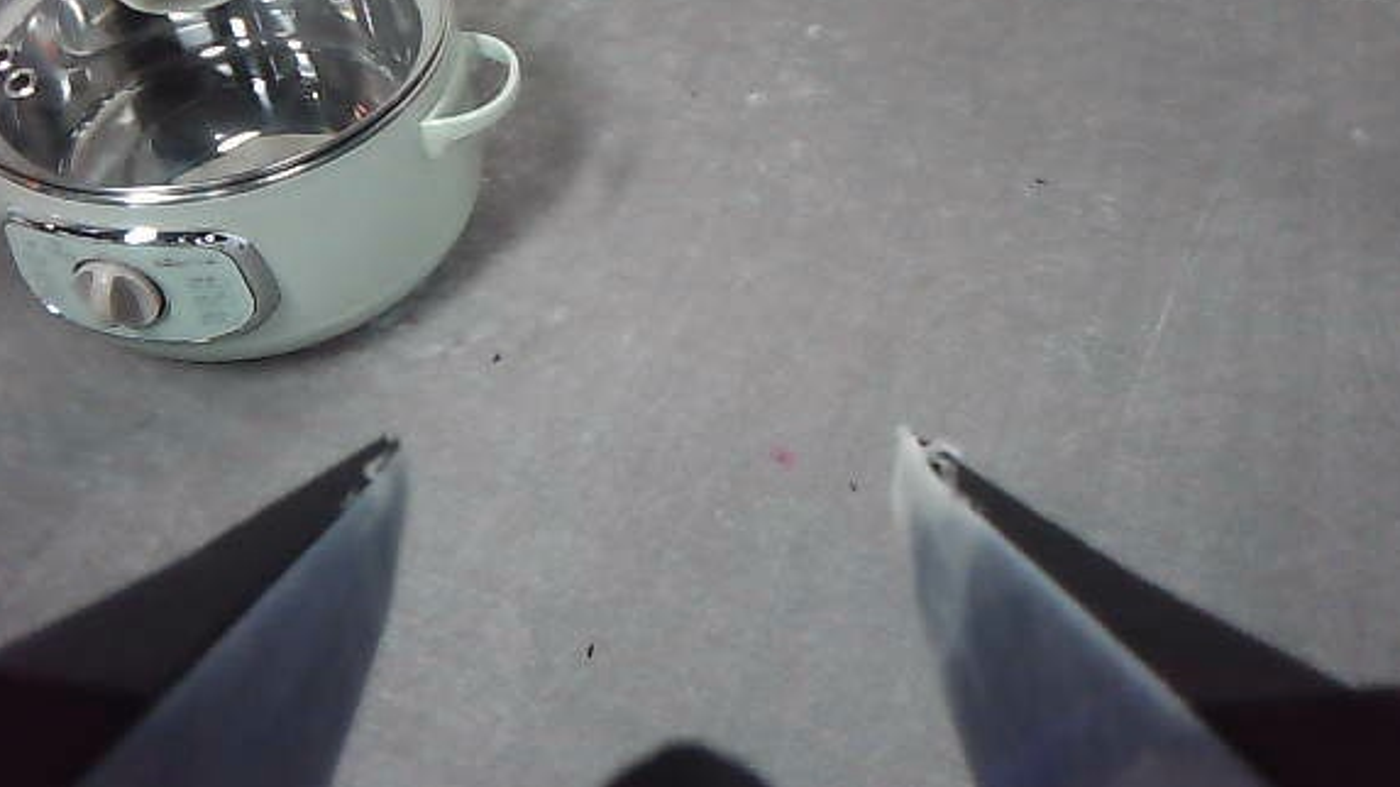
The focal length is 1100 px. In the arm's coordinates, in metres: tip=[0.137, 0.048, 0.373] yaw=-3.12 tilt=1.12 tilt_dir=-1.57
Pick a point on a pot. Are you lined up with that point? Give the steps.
Pot: at (362, 260)
Going straight down, the gripper lands: below the image
Offset right in the image ≈ -0.134 m
Offset up in the image ≈ 0.282 m
Image right, in the arm's axes = (cos(yaw), sin(yaw)) = (cos(-3.12), sin(-3.12)) = (-1.000, -0.022)
Image up, in the arm's axes = (-sin(yaw), cos(yaw)) = (0.022, -1.000)
Move = offset right × image right + offset up × image up = -0.134 × (-1.000, -0.022) + 0.282 × (0.022, -1.000) = (0.140, -0.279) m
New position = tip + move = (0.137, 0.048) + (0.140, -0.279) = (0.277, -0.231) m
Distance to move = √(0.140² + (-0.279)²) = 0.312 m
Lined up (within 0.02 m)? 0.312 ≥ 0.02, so no
